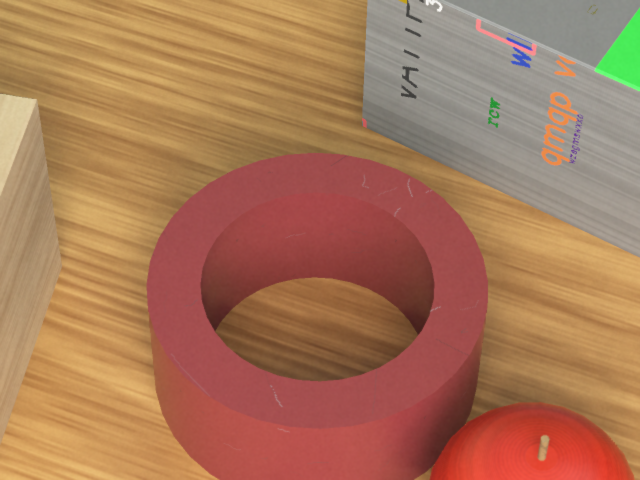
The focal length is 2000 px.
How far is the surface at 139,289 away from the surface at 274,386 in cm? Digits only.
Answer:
10.0
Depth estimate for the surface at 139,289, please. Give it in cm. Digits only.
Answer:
70.5
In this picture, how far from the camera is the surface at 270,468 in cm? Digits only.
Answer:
63.7
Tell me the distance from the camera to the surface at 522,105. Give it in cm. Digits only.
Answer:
69.3
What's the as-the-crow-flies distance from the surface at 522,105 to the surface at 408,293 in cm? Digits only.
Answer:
7.6
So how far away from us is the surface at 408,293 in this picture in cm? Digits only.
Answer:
68.8
